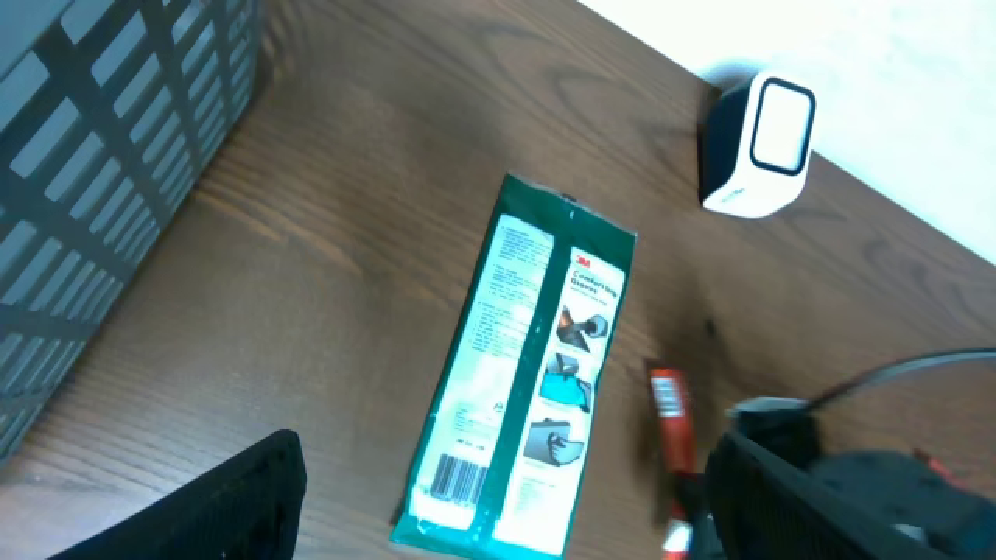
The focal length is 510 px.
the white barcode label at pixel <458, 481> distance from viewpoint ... 366 mm
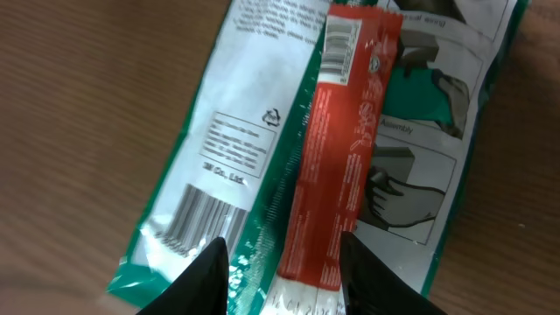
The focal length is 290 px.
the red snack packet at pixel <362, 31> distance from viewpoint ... 125 mm
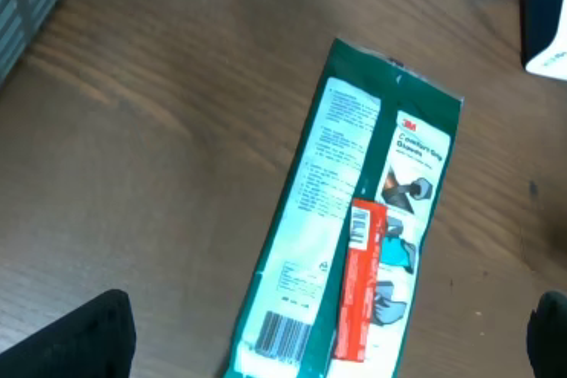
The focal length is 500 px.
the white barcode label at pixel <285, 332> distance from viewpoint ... 367 mm
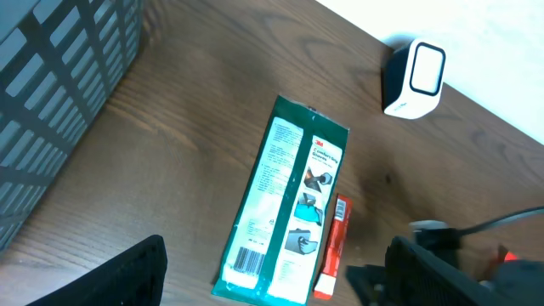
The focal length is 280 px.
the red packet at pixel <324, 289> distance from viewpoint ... 407 mm
